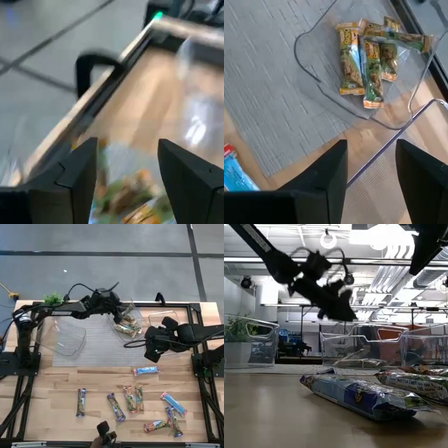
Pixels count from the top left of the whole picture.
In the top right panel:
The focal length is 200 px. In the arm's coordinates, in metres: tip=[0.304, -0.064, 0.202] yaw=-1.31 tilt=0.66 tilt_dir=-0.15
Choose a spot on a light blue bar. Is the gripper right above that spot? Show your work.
Light blue bar: pixel (228, 168)
Where the gripper would land: (316, 157)
Gap right in the image ≈ -0.113 m
Gap up in the image ≈ -0.015 m
Image right, in the arm's axes = (cos(yaw), sin(yaw)) = (cos(-1.31), sin(-1.31)) = (0.258, -0.966)
Image up, in the arm's axes = (-sin(yaw), cos(yaw)) = (0.966, 0.258)
Move = gap right × image right + gap up × image up = -0.113 × (0.258, -0.966) + (-0.015) × (0.966, 0.258) = (-0.044, 0.105) m
Goal = tip + move = (0.304, -0.064) + (-0.044, 0.105) = (0.260, 0.041) m
Distance to move = √((-0.044)² + 0.105²) = 0.114 m
Lined up (within 0.02 m)? 0.114 ≥ 0.02, so no
